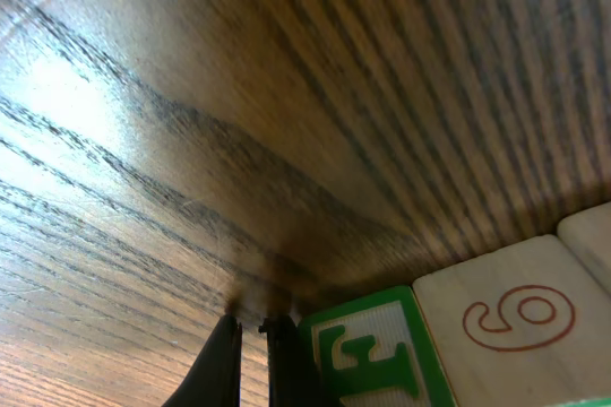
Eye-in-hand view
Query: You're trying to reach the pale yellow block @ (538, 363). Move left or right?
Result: Right
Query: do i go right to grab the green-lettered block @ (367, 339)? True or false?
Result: True
